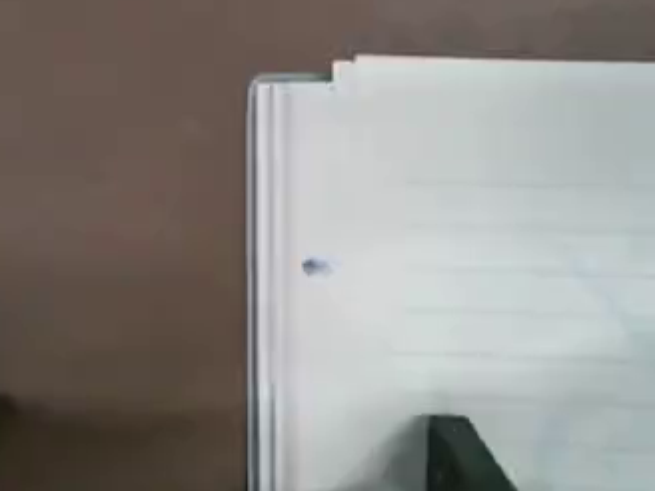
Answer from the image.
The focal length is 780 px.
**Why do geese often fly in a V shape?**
Flying in a V helps geese save energy by using the lift from the bird in front.

**What's the distance to the spot at pixel (296, 448) from the camera position?**
14.8 centimetres

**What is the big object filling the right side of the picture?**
An open notebook

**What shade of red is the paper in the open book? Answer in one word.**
White

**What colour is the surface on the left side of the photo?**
Brown

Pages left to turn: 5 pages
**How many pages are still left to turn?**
5 pages

**From the camera, how far is the notebook seen at (586, 320)?**
14.9 centimetres

